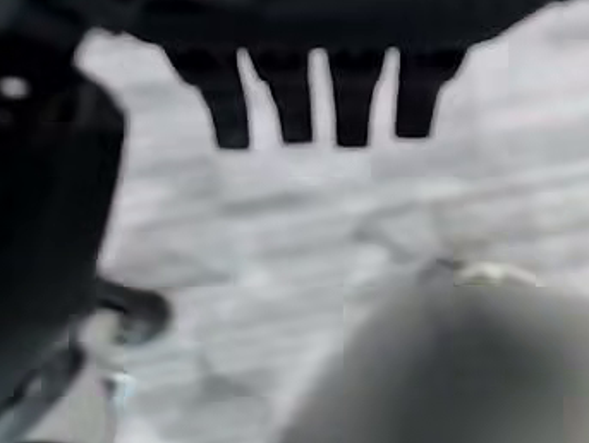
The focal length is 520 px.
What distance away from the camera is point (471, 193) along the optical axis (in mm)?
613

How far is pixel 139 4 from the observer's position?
67 millimetres

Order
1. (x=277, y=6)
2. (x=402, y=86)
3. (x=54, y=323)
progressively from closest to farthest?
1. (x=277, y=6)
2. (x=54, y=323)
3. (x=402, y=86)

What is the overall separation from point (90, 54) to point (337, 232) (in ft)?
1.23

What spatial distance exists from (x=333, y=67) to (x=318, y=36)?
0.04 m

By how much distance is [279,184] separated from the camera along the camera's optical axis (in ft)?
2.10

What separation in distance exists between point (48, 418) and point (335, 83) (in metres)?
0.31

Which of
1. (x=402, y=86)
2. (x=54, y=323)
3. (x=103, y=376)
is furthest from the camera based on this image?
(x=103, y=376)

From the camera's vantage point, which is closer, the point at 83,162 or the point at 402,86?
the point at 83,162

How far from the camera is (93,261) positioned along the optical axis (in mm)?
88

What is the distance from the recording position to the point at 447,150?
61.5 centimetres

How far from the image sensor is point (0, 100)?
0.07 metres

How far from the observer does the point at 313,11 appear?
64 millimetres

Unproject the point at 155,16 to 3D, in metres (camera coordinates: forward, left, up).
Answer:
(0.069, 0.019, 0.027)

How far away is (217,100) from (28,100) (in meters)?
0.11

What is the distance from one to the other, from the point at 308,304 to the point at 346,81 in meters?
0.54

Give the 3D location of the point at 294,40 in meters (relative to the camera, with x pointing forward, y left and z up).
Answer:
(0.070, 0.000, 0.025)

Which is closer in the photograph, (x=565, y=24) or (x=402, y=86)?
(x=402, y=86)

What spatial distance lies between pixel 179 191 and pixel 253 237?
10.8cm

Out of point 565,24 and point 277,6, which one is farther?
point 565,24

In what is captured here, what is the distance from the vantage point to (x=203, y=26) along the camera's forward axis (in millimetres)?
69

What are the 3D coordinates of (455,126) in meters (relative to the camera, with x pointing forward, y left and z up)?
(0.613, -0.198, 0.117)

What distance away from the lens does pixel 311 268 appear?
0.64 m
